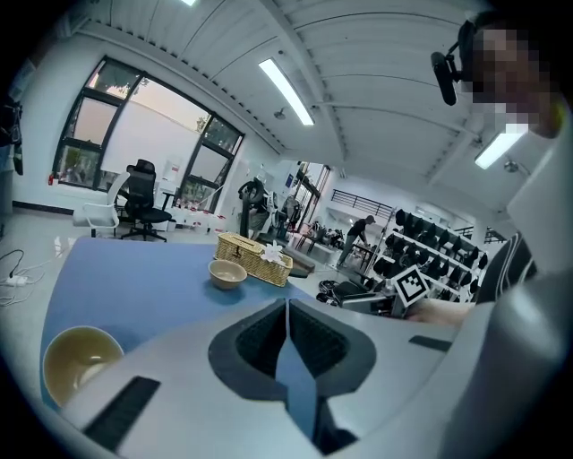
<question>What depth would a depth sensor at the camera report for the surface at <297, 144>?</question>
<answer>Looks like 3.18 meters.</answer>
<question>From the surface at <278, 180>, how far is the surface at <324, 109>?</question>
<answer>Approximately 2.66 meters.</answer>
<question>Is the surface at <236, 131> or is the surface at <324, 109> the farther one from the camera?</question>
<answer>That would be the surface at <236, 131>.</answer>
